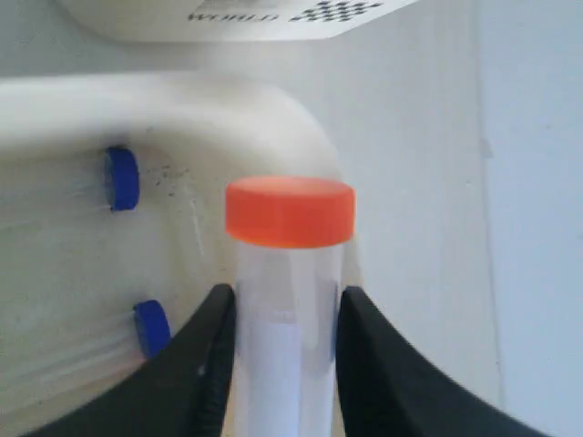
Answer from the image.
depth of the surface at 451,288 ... 417 millimeters
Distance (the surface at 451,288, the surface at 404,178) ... 119 millimeters
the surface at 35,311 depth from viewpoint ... 240 millimeters
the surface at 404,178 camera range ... 377 millimeters
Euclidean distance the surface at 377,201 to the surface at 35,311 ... 246 millimeters
